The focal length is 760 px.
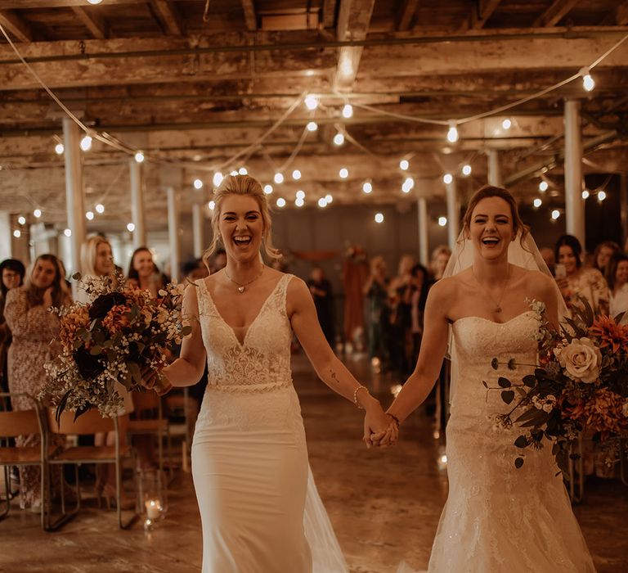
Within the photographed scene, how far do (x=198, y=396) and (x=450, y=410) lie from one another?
378 centimetres

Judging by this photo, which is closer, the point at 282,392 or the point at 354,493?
the point at 282,392

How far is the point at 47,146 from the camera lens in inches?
431

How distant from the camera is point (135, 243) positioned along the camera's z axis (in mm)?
11500

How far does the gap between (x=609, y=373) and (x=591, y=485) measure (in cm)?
339

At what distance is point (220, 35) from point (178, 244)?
829cm

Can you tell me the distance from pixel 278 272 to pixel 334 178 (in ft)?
41.0

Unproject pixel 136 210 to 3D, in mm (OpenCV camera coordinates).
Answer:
(-2654, -1134, 11406)

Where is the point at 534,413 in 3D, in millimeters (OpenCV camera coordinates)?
(768, 443, 2650)

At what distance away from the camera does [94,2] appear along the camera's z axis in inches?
190

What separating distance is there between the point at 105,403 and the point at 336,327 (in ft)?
51.0

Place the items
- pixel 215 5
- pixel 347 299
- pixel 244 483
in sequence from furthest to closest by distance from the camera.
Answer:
1. pixel 347 299
2. pixel 215 5
3. pixel 244 483

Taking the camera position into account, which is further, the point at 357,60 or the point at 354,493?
the point at 357,60

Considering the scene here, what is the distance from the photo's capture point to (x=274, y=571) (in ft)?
8.92

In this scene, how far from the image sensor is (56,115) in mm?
7879

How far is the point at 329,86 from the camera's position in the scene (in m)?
8.14

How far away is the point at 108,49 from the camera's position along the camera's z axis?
22.5ft

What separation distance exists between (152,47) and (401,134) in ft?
18.0

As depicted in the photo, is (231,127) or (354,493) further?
(231,127)

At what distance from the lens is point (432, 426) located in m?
7.93

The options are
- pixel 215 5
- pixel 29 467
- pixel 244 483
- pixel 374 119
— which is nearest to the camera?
pixel 244 483

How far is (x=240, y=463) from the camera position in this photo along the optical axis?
9.19 ft

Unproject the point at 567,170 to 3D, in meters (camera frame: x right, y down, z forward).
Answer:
(2.71, -1.24, 8.16)
